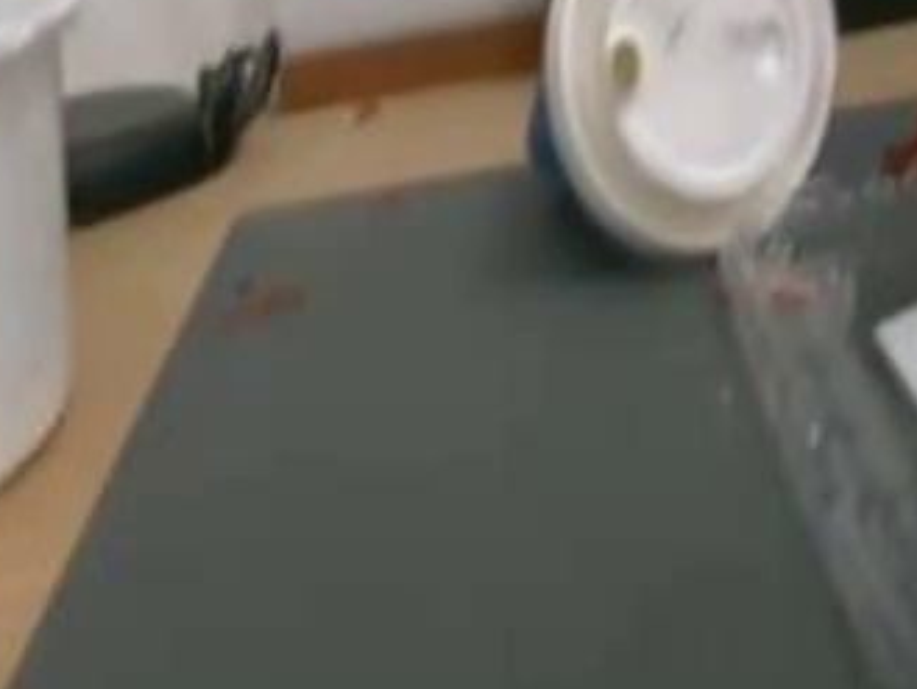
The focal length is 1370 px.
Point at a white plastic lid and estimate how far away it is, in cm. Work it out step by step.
Position in the image: (698, 32)
Endpoints: (547, 54), (834, 54)
Size in the image = 834 − 547 = 287 px
True size ≈ 9.0 cm
Distance = focal length × true size ÷ size in the image = 1370 × 9.0 ÷ 287 = 43.0 cm
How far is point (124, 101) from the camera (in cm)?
68.9
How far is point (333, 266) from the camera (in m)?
0.49
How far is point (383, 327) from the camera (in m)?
0.42
